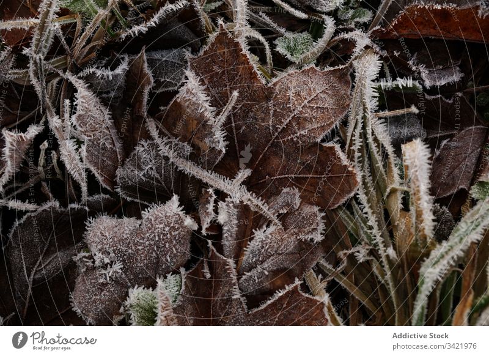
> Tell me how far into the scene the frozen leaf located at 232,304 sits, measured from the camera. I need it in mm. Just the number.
219
